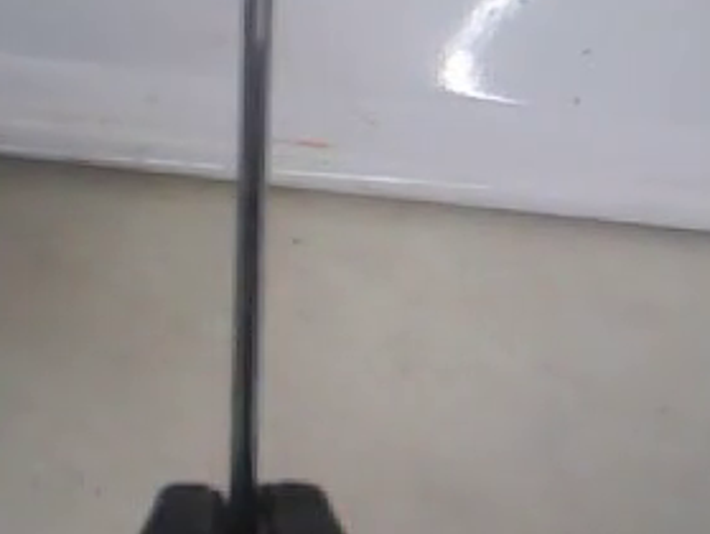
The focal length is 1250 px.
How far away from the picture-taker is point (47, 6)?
23.0 cm

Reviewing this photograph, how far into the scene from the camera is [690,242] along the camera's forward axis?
0.866 feet

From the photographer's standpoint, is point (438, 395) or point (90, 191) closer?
point (90, 191)

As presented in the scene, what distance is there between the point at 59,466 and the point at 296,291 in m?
0.059

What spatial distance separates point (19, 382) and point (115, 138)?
0.054m

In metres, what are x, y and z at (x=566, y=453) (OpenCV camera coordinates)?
(0.044, 0.039, 0.268)

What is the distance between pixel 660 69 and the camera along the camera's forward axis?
0.832 feet

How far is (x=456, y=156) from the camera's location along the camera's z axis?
0.806 ft

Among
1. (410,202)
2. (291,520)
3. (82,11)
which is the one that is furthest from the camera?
(410,202)

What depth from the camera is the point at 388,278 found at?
0.255 metres

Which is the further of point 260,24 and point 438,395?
point 438,395

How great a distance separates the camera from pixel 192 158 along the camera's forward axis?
0.234 metres

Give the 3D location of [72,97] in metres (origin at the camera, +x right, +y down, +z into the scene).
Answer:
(-0.053, -0.032, 0.231)

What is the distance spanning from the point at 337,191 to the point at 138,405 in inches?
2.31

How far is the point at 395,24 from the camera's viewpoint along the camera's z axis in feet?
0.795

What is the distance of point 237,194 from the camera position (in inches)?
9.63

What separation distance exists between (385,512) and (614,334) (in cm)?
6.0

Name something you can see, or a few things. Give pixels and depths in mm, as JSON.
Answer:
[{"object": "thin metal skewer", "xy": [253, 67], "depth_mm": 239}]
